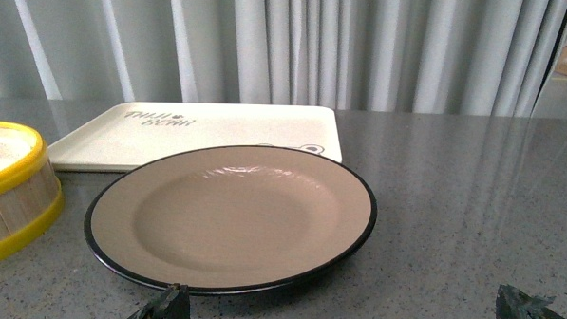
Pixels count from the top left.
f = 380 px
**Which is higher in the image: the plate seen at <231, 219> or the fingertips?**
the plate seen at <231, 219>

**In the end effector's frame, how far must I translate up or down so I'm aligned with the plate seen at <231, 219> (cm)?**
down: 10.7

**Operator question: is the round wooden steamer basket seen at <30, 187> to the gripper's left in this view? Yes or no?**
yes

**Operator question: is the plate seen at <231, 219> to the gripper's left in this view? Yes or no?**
yes

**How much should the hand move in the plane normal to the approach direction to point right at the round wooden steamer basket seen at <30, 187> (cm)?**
left: 25.1, down: 7.9

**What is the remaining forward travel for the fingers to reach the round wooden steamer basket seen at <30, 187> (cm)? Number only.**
22.1

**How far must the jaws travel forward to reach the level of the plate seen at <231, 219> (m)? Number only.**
0.214

